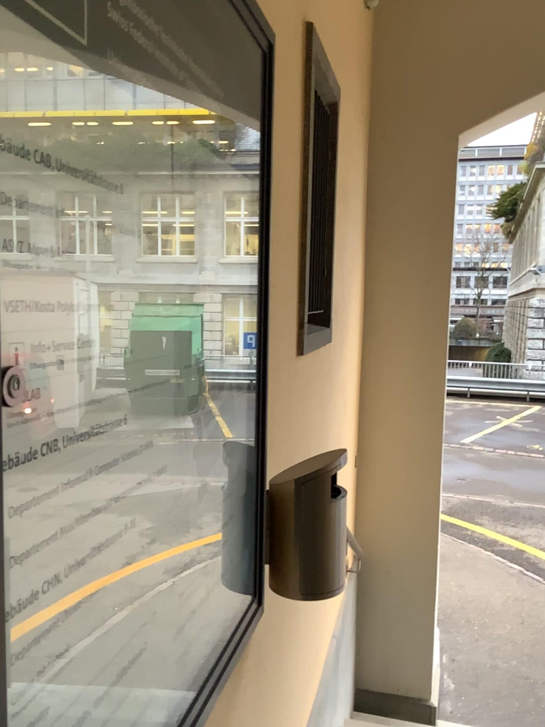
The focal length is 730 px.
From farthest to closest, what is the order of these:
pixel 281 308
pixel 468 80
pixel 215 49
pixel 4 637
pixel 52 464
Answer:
pixel 468 80 → pixel 281 308 → pixel 215 49 → pixel 52 464 → pixel 4 637

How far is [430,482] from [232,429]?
2951 mm

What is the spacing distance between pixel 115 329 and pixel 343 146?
6.77ft

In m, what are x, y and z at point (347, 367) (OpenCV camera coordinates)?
(0.31, 0.02, 3.04)

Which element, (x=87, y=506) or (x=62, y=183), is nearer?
(x=62, y=183)

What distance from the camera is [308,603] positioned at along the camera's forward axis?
2348 millimetres

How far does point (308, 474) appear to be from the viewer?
162cm

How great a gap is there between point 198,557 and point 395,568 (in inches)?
126

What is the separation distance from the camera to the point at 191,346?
1.06m

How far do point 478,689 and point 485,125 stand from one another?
342cm

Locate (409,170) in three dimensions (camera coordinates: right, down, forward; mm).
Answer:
(735, -1037, 3942)

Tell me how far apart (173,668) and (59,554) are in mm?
414

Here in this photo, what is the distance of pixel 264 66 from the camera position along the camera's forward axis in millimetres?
1278

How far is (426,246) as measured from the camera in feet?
13.0

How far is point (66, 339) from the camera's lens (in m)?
0.69

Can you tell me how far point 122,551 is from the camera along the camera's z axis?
32.8 inches

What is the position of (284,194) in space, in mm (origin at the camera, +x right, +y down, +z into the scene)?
(31, -425, 1849)

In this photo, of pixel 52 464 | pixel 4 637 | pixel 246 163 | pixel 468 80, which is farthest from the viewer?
pixel 468 80

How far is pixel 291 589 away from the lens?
5.38ft

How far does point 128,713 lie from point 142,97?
2.39ft

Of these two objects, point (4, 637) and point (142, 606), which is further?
point (142, 606)

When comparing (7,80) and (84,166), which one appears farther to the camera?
(84,166)

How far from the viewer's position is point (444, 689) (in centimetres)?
461
